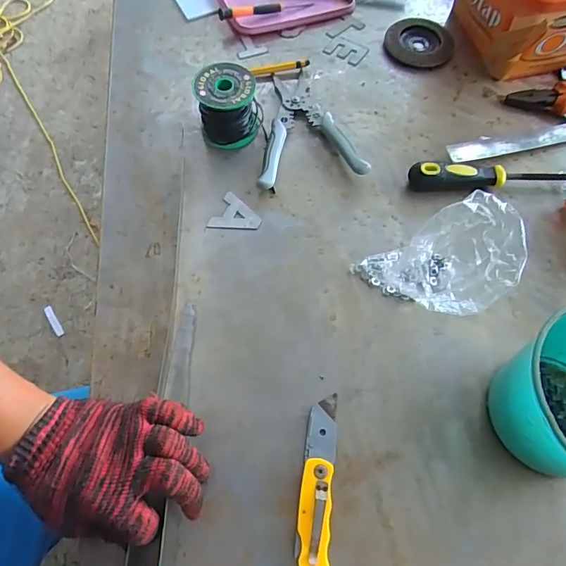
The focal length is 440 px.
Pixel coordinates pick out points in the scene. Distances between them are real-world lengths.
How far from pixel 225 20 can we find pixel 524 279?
524mm

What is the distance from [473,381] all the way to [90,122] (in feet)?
5.064

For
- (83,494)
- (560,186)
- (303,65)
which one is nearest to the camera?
(83,494)

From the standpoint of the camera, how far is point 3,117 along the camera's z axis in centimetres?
156.1

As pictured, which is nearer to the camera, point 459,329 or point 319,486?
point 319,486

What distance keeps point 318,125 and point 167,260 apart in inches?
9.97

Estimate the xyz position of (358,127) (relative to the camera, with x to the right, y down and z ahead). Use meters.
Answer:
(0.097, -0.199, 0.558)

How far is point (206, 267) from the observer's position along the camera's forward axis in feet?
1.528

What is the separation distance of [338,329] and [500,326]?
0.166 m

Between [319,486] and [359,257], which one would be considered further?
[359,257]

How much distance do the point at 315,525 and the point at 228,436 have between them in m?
0.104

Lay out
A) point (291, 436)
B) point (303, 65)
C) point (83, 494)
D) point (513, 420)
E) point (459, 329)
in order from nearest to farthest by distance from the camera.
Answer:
point (83, 494)
point (513, 420)
point (291, 436)
point (459, 329)
point (303, 65)

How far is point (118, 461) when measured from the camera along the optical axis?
332 millimetres

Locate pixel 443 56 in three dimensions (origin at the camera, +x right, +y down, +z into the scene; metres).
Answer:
(0.223, -0.314, 0.606)

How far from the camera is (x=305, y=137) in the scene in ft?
1.814

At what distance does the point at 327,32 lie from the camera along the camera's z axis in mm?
636

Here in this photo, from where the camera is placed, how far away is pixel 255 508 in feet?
1.204

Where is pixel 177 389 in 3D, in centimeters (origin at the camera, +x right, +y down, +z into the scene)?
(-10.0, 10.1, 41.4)

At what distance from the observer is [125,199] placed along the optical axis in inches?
19.91

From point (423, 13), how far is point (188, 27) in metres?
0.353

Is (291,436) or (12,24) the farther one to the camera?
(12,24)

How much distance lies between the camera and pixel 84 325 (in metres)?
1.232

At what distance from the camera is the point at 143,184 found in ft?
1.685
